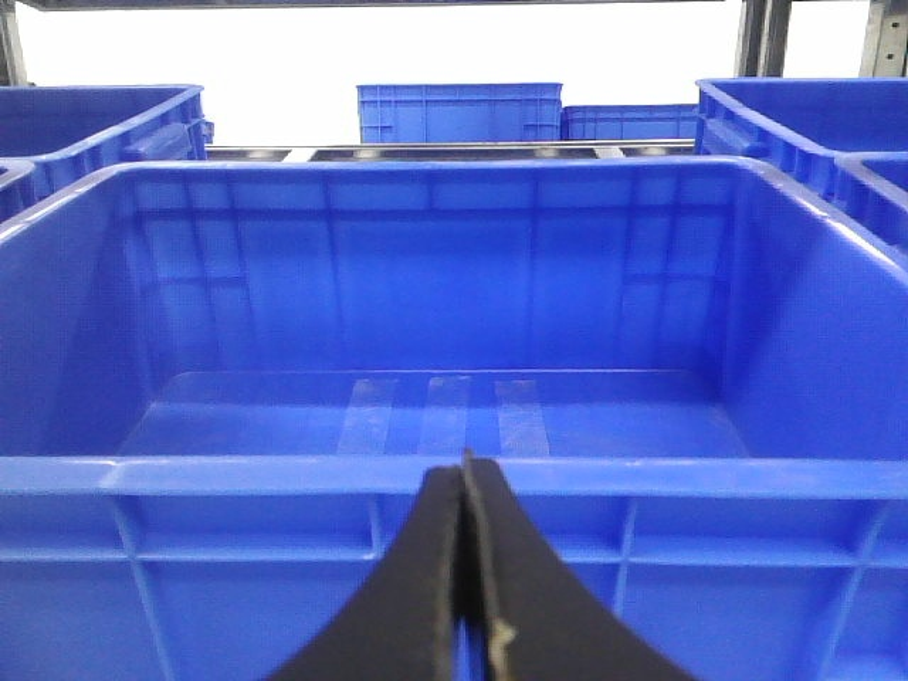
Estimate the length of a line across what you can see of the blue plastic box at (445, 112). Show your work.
Real span ≈ 36.9 cm
Edge pixels: (359, 114), (560, 111)
Apparent span = √((560 − 359)² + (114 − 111)²) = 201 px
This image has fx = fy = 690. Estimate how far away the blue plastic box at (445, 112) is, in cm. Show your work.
Depth = focal length × real span ÷ apparent span = 690 × 36.9 ÷ 201 = 126.7 cm
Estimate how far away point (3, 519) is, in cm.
18.9
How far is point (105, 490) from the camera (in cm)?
17.8
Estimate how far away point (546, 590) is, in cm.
7.7
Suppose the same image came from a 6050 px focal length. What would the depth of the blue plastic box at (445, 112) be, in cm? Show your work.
Depth = focal length × real span ÷ apparent span = 6050 × 36.9 ÷ 201 = 1110.7 cm
